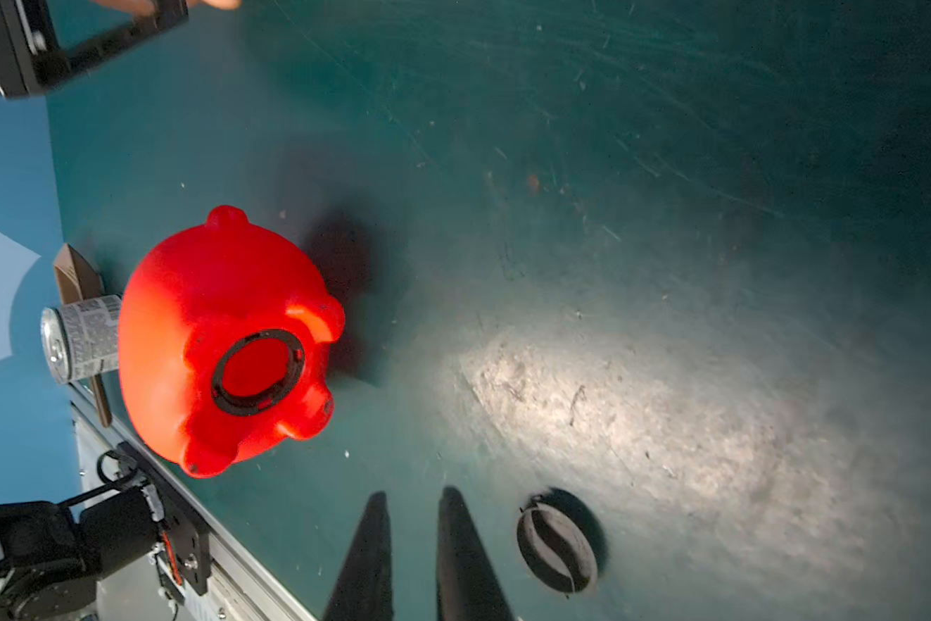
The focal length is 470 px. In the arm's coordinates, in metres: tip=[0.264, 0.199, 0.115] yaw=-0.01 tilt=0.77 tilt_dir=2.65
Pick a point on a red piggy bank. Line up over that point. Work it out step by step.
Red piggy bank: at (231, 315)
Where the gripper would land: (594, 374)
Error right in the picture ≈ -0.128 m
Error up in the picture ≈ 0.014 m
Picture right, in the arm's axes = (cos(yaw), sin(yaw)) = (cos(-0.01), sin(-0.01)) = (1.000, -0.010)
Picture up, in the arm's axes = (-sin(yaw), cos(yaw)) = (0.010, 1.000)
Move = error right * picture right + error up * picture up = -0.128 * (1.000, -0.010) + 0.014 * (0.010, 1.000) = (-0.128, 0.015) m
Goal = tip + move = (0.264, 0.199) + (-0.128, 0.015) = (0.136, 0.214) m
Length of the move = sqrt((-0.128)^2 + 0.015^2) = 0.129 m
Lined up before moving (within 0.02 m)? 0.129 >= 0.02, so no
